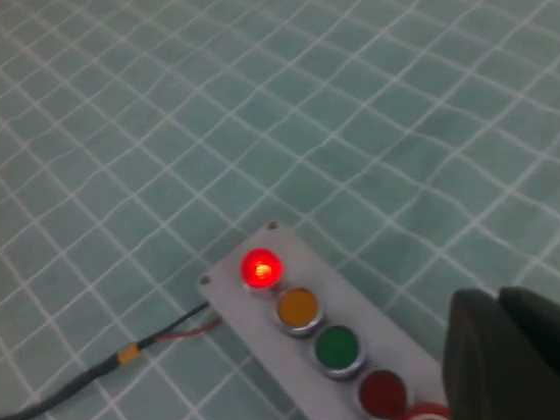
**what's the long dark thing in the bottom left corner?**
it's a black cable with a yellowish band around it.

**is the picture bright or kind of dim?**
it's kind of dim, with the corners looking especially dark.

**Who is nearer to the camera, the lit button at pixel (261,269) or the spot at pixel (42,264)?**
the lit button at pixel (261,269)

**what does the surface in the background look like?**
pale green with a grid of lighter lines

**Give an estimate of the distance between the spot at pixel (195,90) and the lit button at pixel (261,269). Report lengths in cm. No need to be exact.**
30 centimetres

